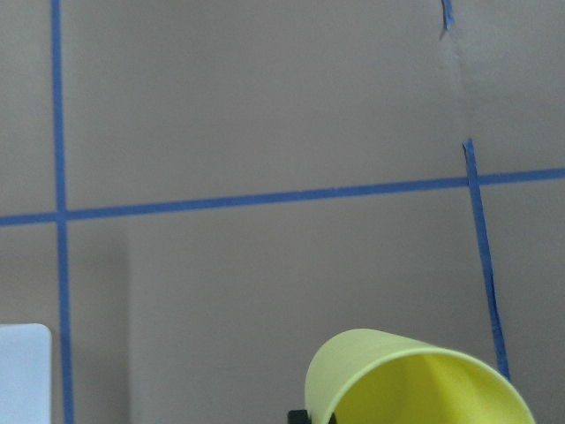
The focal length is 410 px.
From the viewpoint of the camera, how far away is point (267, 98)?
413 millimetres

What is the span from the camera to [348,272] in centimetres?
38.8

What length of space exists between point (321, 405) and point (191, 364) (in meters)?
0.244

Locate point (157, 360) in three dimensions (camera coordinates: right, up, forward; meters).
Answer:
(-0.116, -0.136, 0.380)

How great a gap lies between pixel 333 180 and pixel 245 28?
18.2 cm

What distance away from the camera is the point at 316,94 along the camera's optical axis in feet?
1.354

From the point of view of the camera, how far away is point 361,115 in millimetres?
409

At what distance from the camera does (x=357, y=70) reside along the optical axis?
1.362ft

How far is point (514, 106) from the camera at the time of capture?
1.334 feet

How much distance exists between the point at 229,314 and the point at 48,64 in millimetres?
317

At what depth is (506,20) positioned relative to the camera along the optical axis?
16.49 inches

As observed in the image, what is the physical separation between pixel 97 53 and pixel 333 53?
0.243 m

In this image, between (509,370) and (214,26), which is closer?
(509,370)

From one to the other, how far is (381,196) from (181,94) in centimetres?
22.4

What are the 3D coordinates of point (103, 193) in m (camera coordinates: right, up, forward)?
(-0.176, 0.021, 0.403)

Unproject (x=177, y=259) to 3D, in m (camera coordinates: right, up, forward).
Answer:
(-0.101, -0.043, 0.393)

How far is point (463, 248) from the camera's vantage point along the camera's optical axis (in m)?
0.389

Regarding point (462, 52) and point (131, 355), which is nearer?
point (131, 355)

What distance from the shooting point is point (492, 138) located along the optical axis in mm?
403

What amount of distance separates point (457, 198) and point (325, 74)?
0.586 feet
